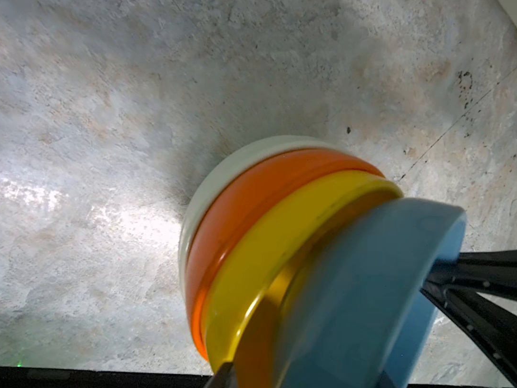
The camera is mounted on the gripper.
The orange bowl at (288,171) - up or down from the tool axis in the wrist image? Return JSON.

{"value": "up"}

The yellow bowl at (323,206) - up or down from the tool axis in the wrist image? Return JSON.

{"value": "up"}

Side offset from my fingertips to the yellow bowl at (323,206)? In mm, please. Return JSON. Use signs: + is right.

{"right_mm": 10}

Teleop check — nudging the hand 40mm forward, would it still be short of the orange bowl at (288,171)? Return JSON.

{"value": true}

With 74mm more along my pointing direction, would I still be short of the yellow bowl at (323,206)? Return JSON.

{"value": false}

